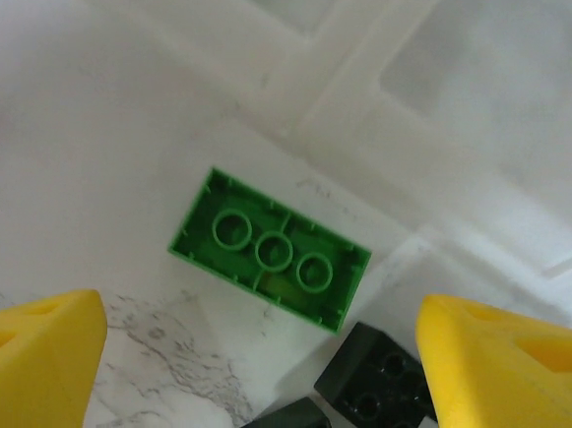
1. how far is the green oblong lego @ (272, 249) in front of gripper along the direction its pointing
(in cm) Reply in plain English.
Measured along the approach axis, the fingertips are short of the green oblong lego @ (272, 249) by 3.9 centimeters.
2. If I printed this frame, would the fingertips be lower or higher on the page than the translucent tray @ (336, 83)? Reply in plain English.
In the frame, the fingertips appear lower than the translucent tray @ (336, 83).
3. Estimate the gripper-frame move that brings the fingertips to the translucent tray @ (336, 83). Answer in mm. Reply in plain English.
Measured from the fingertips in the gripper's own frame, the translucent tray @ (336, 83) lies 22 millimeters to the right, 44 millimeters up and 47 millimeters forward.
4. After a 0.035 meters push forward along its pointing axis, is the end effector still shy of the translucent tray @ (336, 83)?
Yes
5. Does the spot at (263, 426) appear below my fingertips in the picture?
Yes.
